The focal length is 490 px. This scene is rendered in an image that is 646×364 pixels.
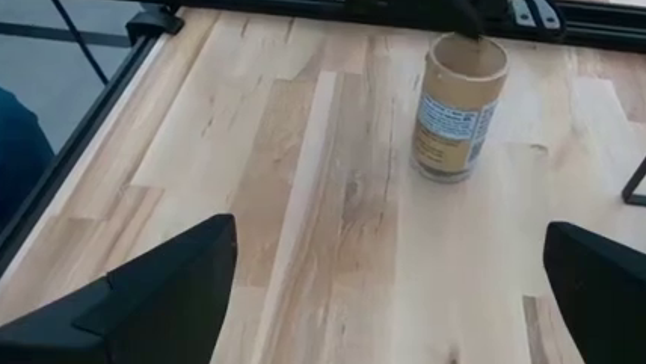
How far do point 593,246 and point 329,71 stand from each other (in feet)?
1.439

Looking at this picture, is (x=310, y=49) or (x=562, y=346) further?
(x=310, y=49)

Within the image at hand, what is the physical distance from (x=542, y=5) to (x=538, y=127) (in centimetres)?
19.0

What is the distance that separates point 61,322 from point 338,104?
0.423 metres

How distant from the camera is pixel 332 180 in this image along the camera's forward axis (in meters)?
0.412

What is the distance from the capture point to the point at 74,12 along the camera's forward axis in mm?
1923

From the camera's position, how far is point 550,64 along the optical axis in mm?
523

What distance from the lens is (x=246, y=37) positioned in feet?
1.787

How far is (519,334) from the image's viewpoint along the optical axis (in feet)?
1.071

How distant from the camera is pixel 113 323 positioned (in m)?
0.063

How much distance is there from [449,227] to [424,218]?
0.066ft

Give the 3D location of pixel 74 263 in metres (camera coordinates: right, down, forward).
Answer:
(-0.177, 0.058, 0.360)

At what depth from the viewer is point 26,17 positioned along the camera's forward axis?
1895 millimetres

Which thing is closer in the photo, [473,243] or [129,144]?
[473,243]

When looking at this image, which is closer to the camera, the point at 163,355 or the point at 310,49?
the point at 163,355

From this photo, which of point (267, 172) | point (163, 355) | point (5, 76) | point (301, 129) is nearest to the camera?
point (163, 355)

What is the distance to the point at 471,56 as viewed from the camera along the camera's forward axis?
35.7cm

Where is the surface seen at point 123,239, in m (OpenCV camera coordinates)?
(-0.148, 0.042, 0.374)

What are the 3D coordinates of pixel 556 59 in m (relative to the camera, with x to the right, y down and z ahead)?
(0.263, -0.138, 0.530)

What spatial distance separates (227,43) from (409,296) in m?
0.346

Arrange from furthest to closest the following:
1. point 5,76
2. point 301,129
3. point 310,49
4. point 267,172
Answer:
point 5,76, point 310,49, point 301,129, point 267,172

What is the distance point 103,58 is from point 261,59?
4.741 feet

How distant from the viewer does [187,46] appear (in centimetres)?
53.2
